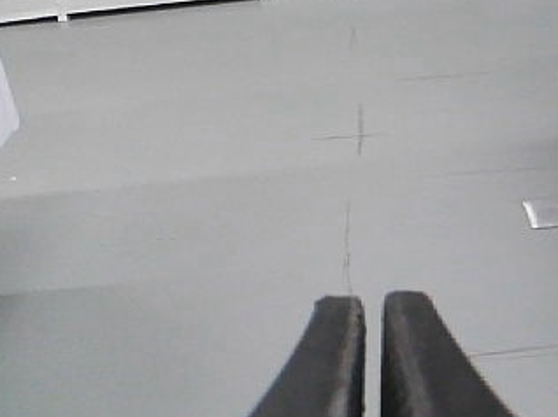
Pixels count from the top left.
**Which sits in front relative to the camera, the spot at 83,155 or the spot at 276,184?**
The nearer one is the spot at 276,184.

**How far into the scene is the spot at 228,302, counting from the camera (feet)?**
It's about 6.0 feet away.

**Depth-wise, which is further back, the spot at 393,134 or the spot at 188,25?**
Farther: the spot at 188,25

**What's the straight distance from the spot at 299,7 over to the spot at 188,25 (feet)?**
The distance is about 1.6 feet.

**Give me the depth of the spot at 420,188. I need it in feet.**
About 7.0 feet.

**How far away from the viewer does the spot at 299,7 sit (feet)?**
Around 12.1 feet.

